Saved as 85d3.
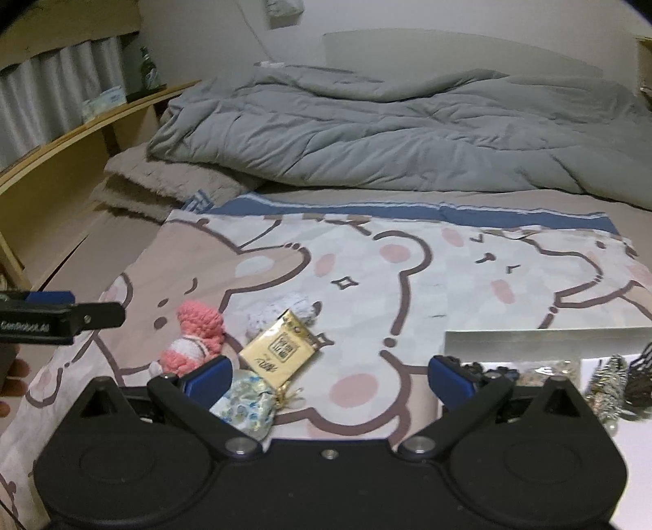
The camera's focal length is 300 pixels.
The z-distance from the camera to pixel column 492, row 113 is 66.0 cm.
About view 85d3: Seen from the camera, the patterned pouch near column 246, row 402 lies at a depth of 26.0 cm.
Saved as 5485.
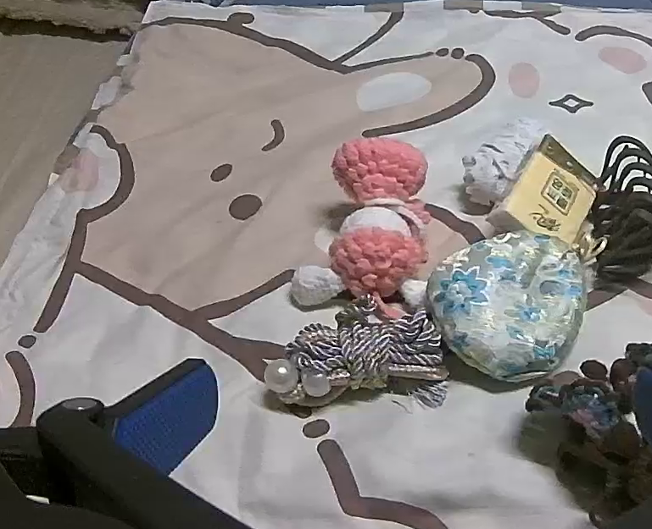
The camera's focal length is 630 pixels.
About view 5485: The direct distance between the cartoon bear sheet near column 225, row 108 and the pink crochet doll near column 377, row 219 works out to 22.9 cm.
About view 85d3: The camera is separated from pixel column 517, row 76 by 68.9 cm.
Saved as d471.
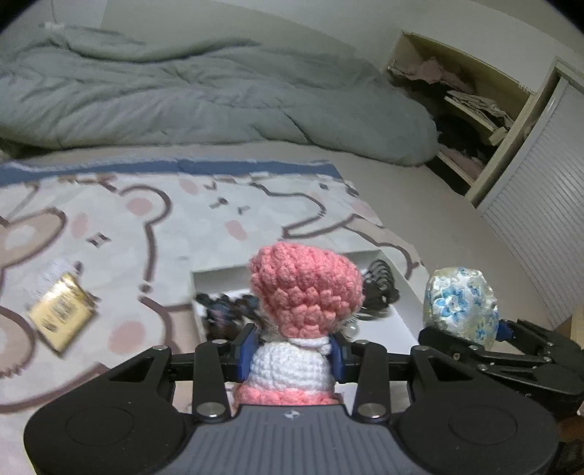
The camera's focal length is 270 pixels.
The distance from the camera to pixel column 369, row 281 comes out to 40.3 cm.
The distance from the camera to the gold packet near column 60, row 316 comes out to 21.0 cm.
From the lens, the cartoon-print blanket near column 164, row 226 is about 38.3 cm away.
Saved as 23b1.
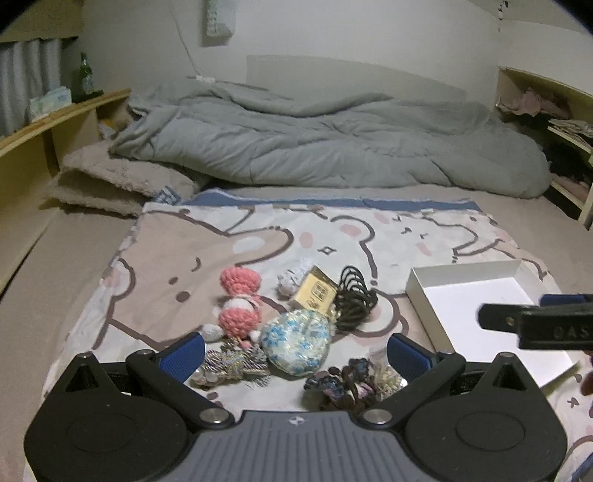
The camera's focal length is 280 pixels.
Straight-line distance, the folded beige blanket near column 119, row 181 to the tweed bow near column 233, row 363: 58.4 cm.
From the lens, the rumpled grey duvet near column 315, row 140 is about 82.7 cm away.
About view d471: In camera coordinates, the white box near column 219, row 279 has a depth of 32.4 cm.
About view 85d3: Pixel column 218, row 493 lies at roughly 4.1 cm from the camera.
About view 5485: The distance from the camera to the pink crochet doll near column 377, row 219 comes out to 38.7 cm.
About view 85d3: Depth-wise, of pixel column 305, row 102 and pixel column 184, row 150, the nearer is pixel column 184, row 150.
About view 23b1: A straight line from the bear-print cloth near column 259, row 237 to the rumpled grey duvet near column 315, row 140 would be 46.2 cm long.
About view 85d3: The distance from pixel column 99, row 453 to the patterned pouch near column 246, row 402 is 23.3 cm.
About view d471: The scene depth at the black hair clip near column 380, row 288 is 38.2 cm.
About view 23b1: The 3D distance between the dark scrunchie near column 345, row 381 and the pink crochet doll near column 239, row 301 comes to 18.1 cm.
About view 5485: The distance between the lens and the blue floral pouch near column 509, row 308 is 34.3 cm.
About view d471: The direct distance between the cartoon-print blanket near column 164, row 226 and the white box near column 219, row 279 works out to 14.4 cm.
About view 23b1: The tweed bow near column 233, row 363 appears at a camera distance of 32.0 cm.
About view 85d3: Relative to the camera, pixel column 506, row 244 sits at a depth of 43.5 cm.
